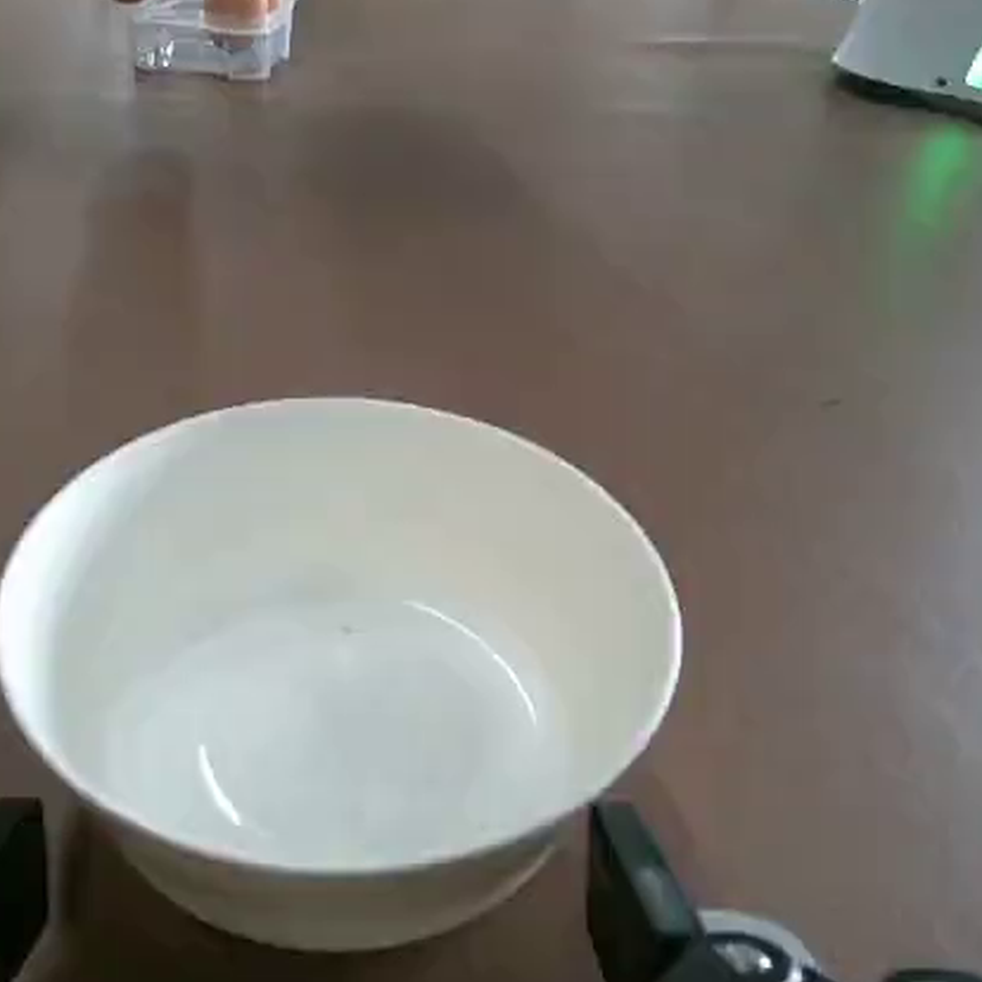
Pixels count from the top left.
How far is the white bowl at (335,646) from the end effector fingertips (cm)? 5.8
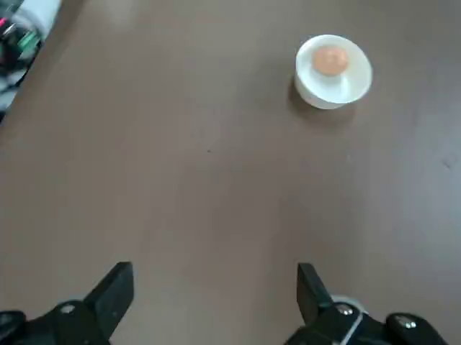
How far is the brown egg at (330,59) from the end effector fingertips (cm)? 40.1
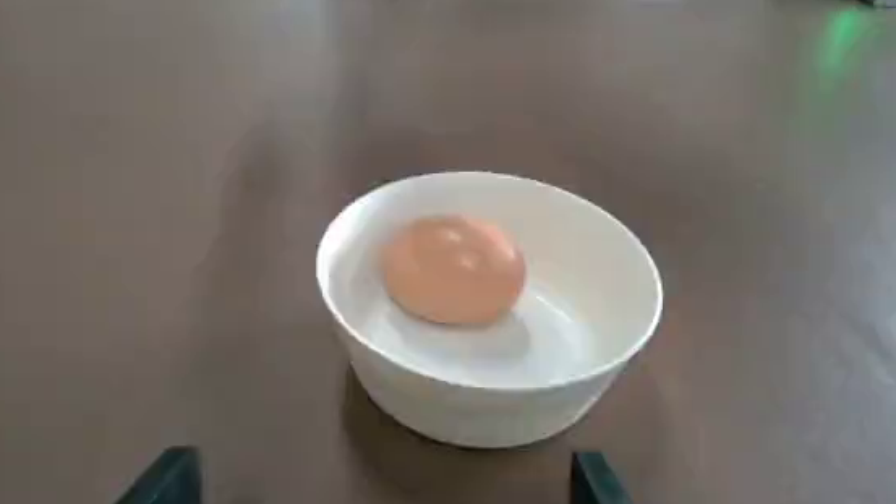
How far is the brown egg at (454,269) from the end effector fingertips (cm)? 9.5
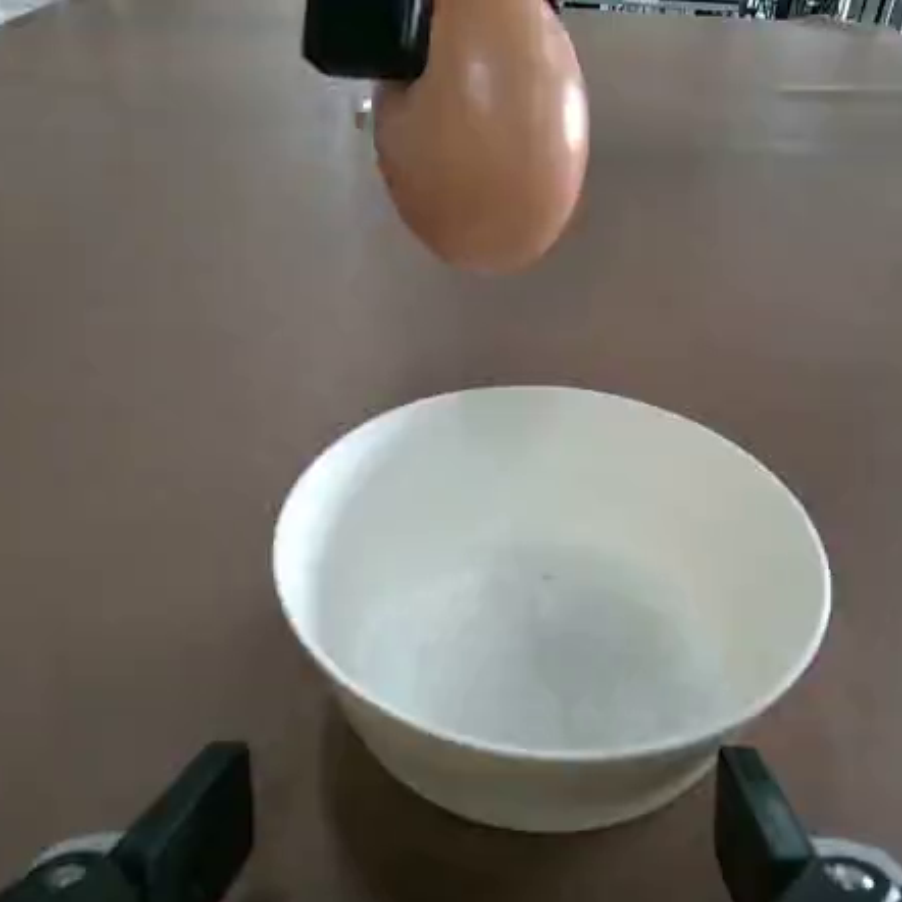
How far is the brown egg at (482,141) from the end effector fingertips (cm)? 13.0
